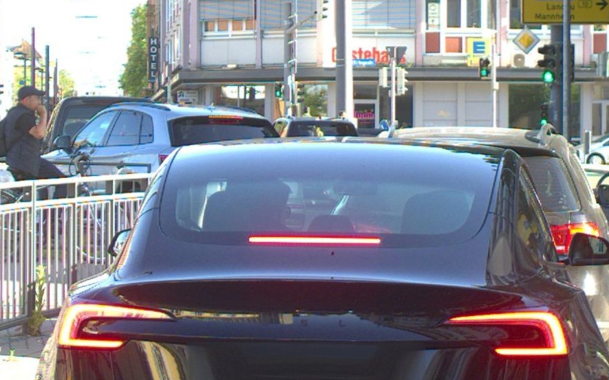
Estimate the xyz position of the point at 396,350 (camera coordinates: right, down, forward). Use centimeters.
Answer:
(27, 46, 687)

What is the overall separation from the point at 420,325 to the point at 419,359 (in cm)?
18

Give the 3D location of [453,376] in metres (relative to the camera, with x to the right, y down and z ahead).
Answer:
(0.44, 0.55, 6.95)

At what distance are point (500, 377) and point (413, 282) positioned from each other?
1.22 ft

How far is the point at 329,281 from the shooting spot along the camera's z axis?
270 inches

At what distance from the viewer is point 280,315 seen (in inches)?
272

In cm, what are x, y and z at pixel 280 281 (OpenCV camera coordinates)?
(-7, 27, 692)

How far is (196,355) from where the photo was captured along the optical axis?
6918 millimetres

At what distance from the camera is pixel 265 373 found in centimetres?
688

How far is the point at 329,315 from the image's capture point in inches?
271

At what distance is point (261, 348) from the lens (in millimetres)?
6881

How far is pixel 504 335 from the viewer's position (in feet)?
22.8

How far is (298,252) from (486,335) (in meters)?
0.68

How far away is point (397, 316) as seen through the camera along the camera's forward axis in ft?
22.6

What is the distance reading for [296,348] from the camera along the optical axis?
690cm
